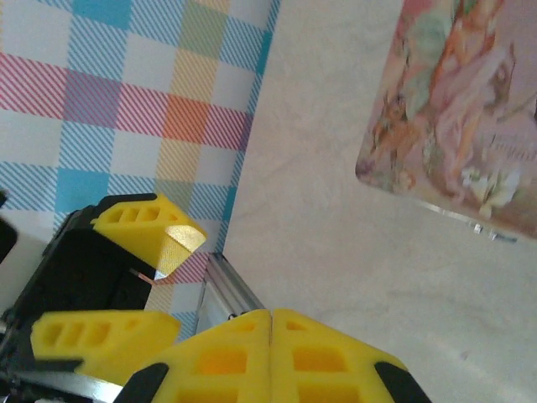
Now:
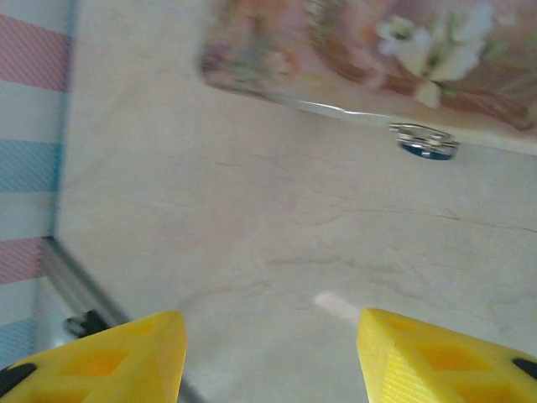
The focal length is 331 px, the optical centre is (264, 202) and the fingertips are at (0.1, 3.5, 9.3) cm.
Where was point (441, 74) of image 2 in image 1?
[493, 202]
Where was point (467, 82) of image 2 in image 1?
[506, 209]
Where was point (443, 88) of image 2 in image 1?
[494, 209]
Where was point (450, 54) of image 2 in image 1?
[499, 192]
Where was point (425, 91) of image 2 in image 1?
[485, 209]
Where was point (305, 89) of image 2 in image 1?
[419, 195]
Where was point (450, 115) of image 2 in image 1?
[498, 223]
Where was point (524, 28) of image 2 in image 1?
[534, 188]
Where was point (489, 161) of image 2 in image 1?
out of view
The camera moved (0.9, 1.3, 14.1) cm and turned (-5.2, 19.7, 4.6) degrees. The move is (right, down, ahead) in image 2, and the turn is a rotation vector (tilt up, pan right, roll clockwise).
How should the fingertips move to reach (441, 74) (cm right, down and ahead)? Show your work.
In image 1: (493, 202)
Lens distortion: small
Corrected for the turn = (493, 202) rotated by (5.2, -19.7, -4.6) degrees = (352, 162)
Parallax in x = 352 - 441 = -89 px
Pixels from centre = 352 - 264 = 88 px
Depth = (focal length * move right - pixels from centre * move ahead) / parallax = (331 * 0.9 - 88 * 14.1) / (-89) = (297.9 - 1240.8) / (-89) = -942.9 / (-89) = 10.6 cm
Right of the camera = (x - centre x) * depth / focal length = (441 - 264) * 10.6 / 331 = 5.7 cm
Down from the camera = (y - centre y) * depth / focal length = (74 - 202) * 10.6 / 331 = -4.1 cm
From the fingertips = (right, down, depth) - fingertips = (5.7, -4.1, 10.6) - (0.1, 3.5, 9.3) = (5.6, -7.6, 1.3) cm
If I closed now, would that point be between the fingertips? no
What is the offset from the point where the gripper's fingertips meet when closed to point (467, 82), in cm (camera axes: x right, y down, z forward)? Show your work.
In image 1: (506, 209)
Lens distortion: small
Corrected for the turn = (506, 209) rotated by (5.2, -19.7, -4.6) degrees = (361, 168)
Parallax in x = 361 - 467 = -106 px
Pixels from centre = 361 - 264 = 97 px
Depth = (focal length * move right - pixels from centre * move ahead) / parallax = (331 * 0.9 - 97 * 14.1) / (-106) = (297.9 - 1367.7) / (-106) = -1069.8 / (-106) = 10.1 cm
Right of the camera = (x - centre x) * depth / focal length = (467 - 264) * 10.1 / 331 = 6.2 cm
Down from the camera = (y - centre y) * depth / focal length = (82 - 202) * 10.1 / 331 = -3.7 cm
From the fingertips = (right, down, depth) - fingertips = (6.2, -3.7, 10.1) - (0.1, 3.5, 9.3) = (6.1, -7.2, 0.8) cm
If I closed now, would that point be between the fingertips? no
